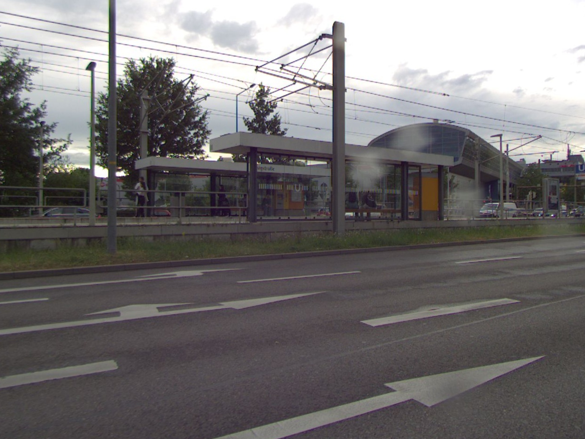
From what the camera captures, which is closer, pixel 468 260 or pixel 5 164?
pixel 468 260

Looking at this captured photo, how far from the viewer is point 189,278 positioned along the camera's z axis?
8393mm

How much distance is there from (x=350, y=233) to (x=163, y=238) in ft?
18.8

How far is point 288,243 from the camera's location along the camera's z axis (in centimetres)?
1258

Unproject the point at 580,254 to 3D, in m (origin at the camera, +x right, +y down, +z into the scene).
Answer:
(7.93, 0.93, 12.96)

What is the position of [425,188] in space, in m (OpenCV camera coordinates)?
(5.65, -1.28, 19.75)

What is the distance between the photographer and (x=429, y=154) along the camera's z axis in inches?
766

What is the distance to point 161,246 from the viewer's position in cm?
1084

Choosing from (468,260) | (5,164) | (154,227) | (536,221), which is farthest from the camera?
(5,164)

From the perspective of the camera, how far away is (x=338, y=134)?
15.5 m

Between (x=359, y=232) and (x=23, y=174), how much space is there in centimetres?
2705

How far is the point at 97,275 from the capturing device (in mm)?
8498

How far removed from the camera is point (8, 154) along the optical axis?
29.9m

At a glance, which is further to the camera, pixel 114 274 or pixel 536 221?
pixel 536 221

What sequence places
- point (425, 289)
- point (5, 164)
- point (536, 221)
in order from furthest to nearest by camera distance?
point (5, 164) → point (536, 221) → point (425, 289)

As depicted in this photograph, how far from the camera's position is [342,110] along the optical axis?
51.2ft

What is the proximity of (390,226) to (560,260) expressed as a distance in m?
7.07

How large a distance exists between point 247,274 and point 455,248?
7686 millimetres

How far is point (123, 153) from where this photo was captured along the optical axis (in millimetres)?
34243

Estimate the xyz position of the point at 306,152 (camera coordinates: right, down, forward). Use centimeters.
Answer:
(47, -231, 1637)

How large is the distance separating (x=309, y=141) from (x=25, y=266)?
9.56 meters

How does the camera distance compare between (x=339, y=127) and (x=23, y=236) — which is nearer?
(x=23, y=236)

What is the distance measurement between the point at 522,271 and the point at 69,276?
9.12m
